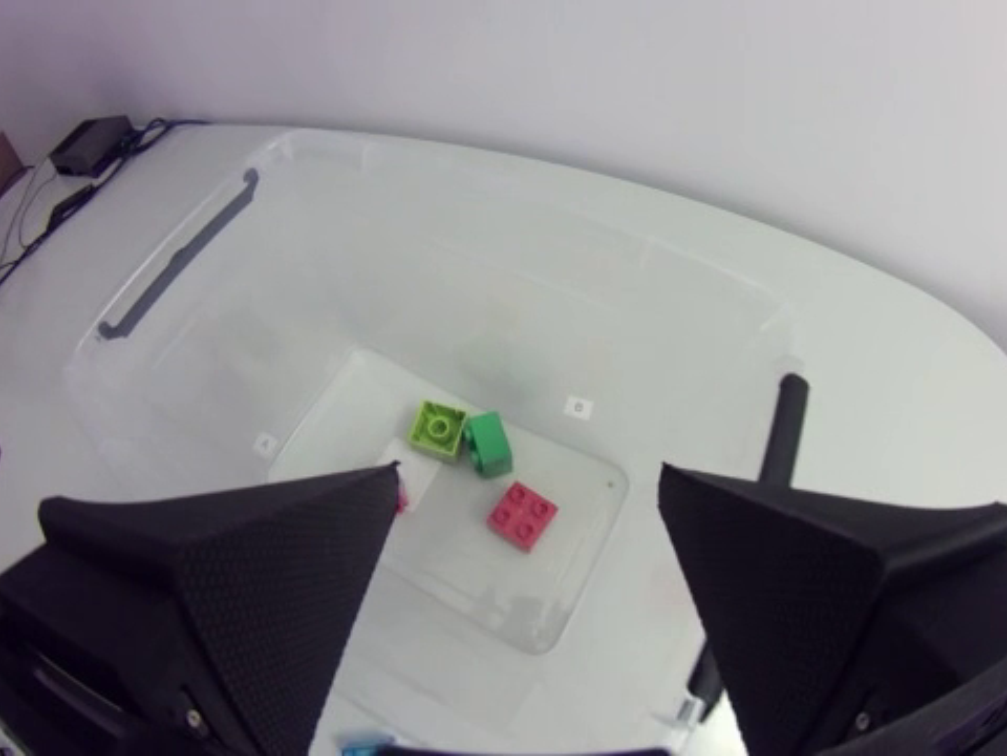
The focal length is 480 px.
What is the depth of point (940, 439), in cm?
32.2
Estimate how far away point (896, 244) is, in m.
0.412
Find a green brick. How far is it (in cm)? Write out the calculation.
Position in the image: (439, 421)
Endpoints: (411, 424), (460, 437)
Span in pixels = sqrt((460 - 411)^2 + (437 - 424)^2) = 51 px
Real span: about 3.3 cm
Depth = focal length * real span / span in pixels = 480 * 3.3 / 51 = 31.1 cm
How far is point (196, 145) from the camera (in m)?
0.533
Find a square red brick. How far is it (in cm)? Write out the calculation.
Position in the image: (523, 513)
Endpoints: (500, 502), (542, 530)
Span in pixels = sqrt((542 - 500)^2 + (530 - 502)^2) = 50 px
Real span: about 3.0 cm
Depth = focal length * real span / span in pixels = 480 * 3.0 / 50 = 28.8 cm
